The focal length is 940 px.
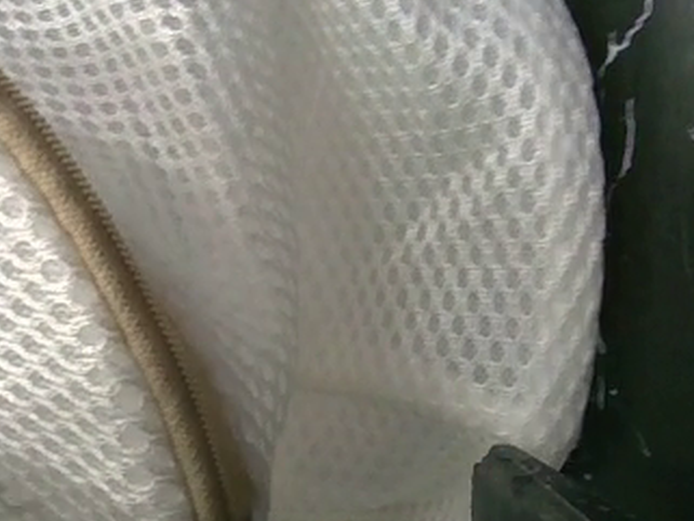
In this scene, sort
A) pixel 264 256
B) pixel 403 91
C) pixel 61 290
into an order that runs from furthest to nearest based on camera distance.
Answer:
pixel 403 91 → pixel 264 256 → pixel 61 290

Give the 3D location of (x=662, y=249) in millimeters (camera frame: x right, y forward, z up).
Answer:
(52, 164, 1)

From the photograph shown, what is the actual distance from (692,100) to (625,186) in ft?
0.060

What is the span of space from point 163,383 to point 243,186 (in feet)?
0.117

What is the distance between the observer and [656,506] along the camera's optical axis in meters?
0.165

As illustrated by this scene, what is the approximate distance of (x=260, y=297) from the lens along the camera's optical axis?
145 millimetres

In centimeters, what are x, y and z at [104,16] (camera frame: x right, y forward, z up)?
(-3.8, 14.6, 3.8)

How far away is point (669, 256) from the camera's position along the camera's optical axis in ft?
0.534

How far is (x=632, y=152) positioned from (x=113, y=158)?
0.290 ft

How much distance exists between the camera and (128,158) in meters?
0.142

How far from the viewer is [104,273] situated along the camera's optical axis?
0.122 metres

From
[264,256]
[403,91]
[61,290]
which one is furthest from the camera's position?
[403,91]

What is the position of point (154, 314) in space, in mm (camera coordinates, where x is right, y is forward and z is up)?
(-26, 126, -7)

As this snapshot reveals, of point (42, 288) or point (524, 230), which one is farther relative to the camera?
point (524, 230)

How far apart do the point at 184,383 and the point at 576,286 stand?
7.3 centimetres

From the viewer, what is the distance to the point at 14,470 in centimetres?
13.9

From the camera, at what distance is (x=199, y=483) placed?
0.129 meters

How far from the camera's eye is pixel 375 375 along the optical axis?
0.573 ft

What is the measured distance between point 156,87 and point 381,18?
43 millimetres

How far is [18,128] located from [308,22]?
0.061 metres

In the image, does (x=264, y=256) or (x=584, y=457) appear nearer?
(x=264, y=256)

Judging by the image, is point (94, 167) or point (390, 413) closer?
point (94, 167)

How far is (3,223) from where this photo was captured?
0.124 m
